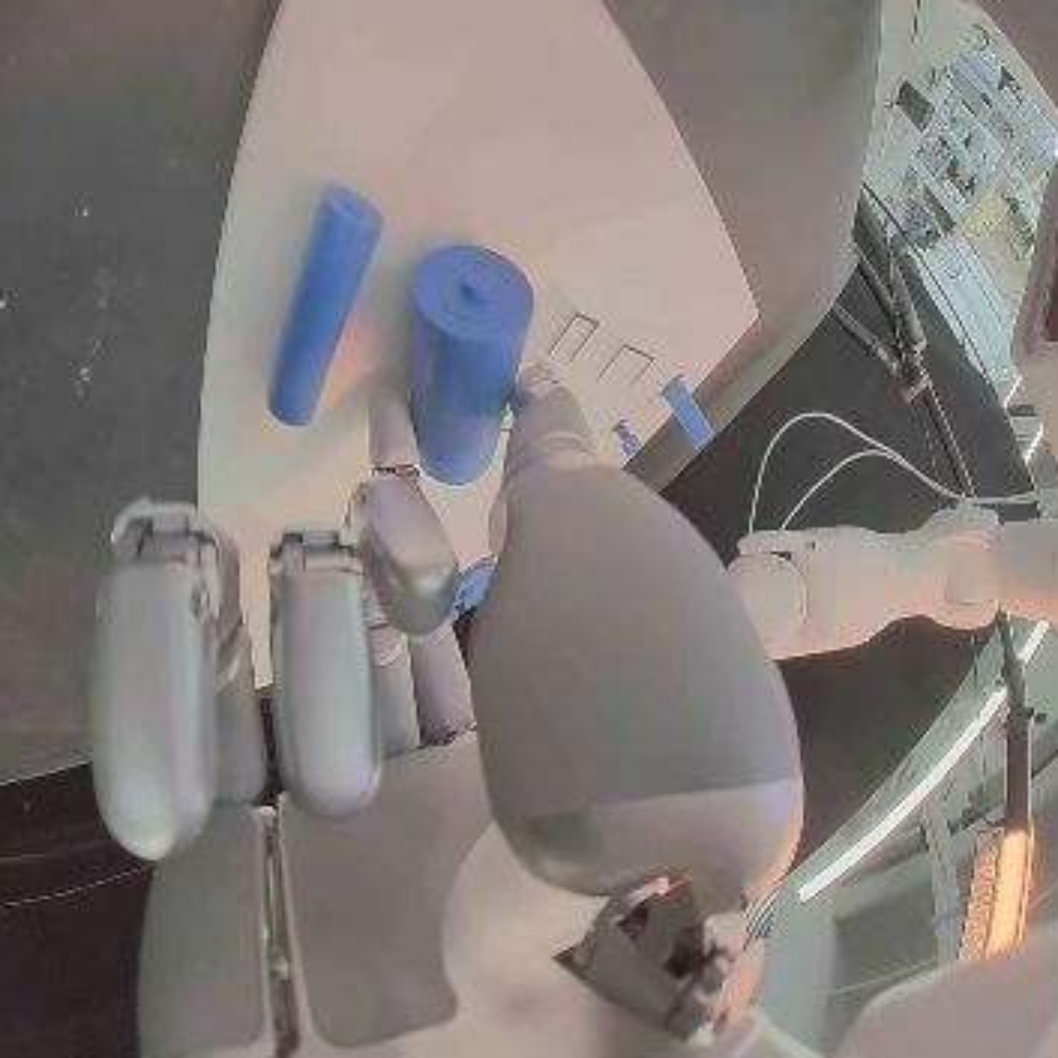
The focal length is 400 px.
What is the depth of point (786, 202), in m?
0.188
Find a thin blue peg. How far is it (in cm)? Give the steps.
Position in the image: (322, 304)
Opposite edges: (286, 424), (357, 195)
Apparent span = √((357 − 286)² + (424 − 195)²) = 240 px
True span ≈ 5.0 cm
Depth = focal length × true span / apparent span = 400 × 5.0 / 240 = 8.3 cm
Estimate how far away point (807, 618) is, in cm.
32.8
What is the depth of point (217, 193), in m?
0.065
